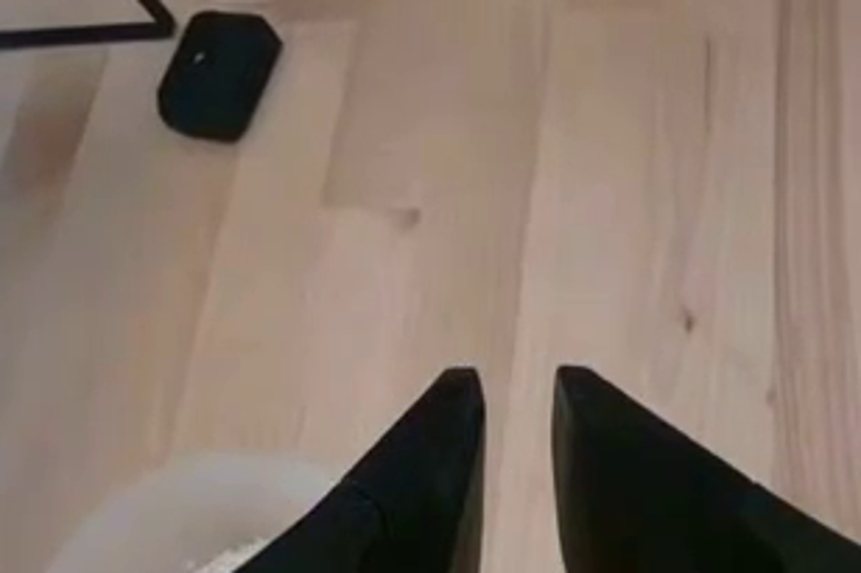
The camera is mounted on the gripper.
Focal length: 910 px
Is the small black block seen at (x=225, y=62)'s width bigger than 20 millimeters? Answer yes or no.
yes

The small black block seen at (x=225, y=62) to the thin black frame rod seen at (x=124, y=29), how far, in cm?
about 9.5 centimeters

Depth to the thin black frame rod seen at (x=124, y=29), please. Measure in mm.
about 484 millimeters

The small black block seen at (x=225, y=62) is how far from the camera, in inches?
about 16.7 inches

